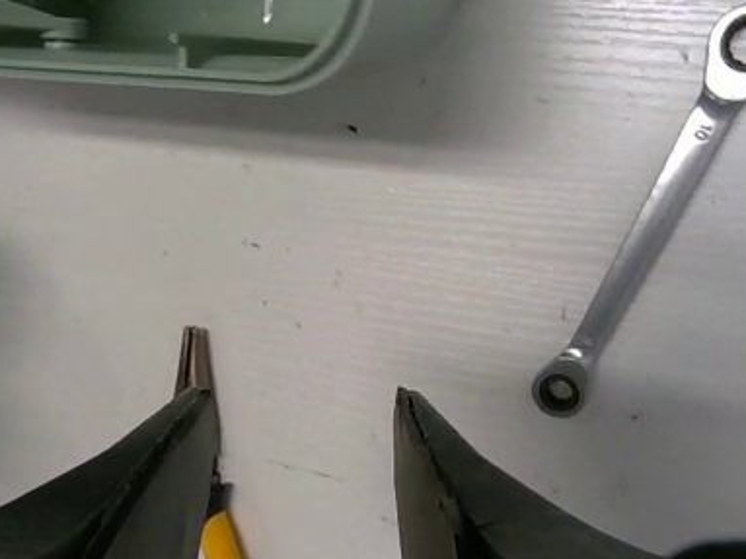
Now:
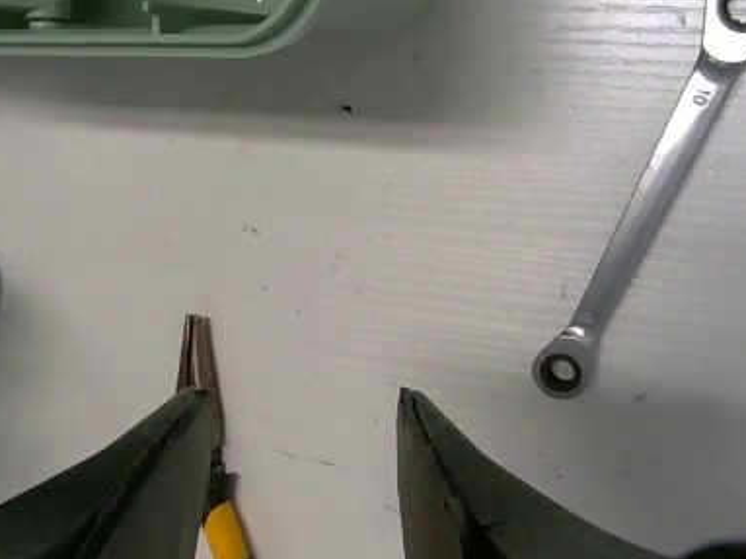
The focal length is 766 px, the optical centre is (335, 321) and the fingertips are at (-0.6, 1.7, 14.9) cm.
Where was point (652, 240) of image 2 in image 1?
[651, 266]
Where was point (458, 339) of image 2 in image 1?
[458, 357]
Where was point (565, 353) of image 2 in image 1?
[564, 374]
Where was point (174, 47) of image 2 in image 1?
[202, 81]
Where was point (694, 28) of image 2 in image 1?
[697, 65]
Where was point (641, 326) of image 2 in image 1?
[638, 348]
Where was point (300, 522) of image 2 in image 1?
[296, 533]
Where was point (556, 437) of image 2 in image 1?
[553, 453]
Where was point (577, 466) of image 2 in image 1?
[573, 480]
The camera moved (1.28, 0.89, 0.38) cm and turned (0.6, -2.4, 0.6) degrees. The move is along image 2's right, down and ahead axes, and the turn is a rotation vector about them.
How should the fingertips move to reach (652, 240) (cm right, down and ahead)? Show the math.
Same point in image 1: (651, 266)
Lens distortion: small
Corrected for the turn = (651, 266) rotated by (-0.6, 2.4, -0.6) degrees = (688, 270)
Shift in x = 688 - 652 = 36 px
Pixels from centre = 688 - 335 = 353 px
Depth = (focal length · move right - pixels from centre · move ahead) / shift = (766 · 1.28 - 353 · 0.38) / 36 = (980.48 - 134.14) / 36 = 846.34 / 36 = 23.5 cm
Right of the camera = (x - centre x) · depth / focal length = (652 - 335) · 23.5 / 766 = 9.7 cm
Down from the camera = (y - centre y) · depth / focal length = (240 - 321) · 23.5 / 766 = -2.5 cm
Offset = (right, down, depth) - fingertips = (9.7, -2.5, 23.5) - (-0.6, 1.7, 14.9) = (10.3, -4.2, 8.6) cm
If I closed now, would that point be between the fingertips? no
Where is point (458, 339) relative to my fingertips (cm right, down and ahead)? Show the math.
Same point in image 1: (458, 357)
Lens distortion: small
Corrected for the turn = (458, 357) rotated by (-0.6, 2.4, -0.6) degrees = (492, 364)
Shift in x = 492 - 458 = 34 px
Pixels from centre = 492 - 335 = 157 px
Depth = (focal length · move right - pixels from centre · move ahead) / shift = (766 · 1.28 - 157 · 0.38) / 34 = (980.48 - 59.66) / 34 = 920.82 / 34 = 27.1 cm
Right of the camera = (x - centre x) · depth / focal length = (458 - 335) · 27.1 / 766 = 4.4 cm
Down from the camera = (y - centre y) · depth / focal length = (339 - 321) · 27.1 / 766 = 0.6 cm
Offset = (right, down, depth) - fingertips = (4.4, 0.6, 27.1) - (-0.6, 1.7, 14.9) = (5.0, -1.1, 12.2) cm
If I closed now, would that point be between the fingertips? no
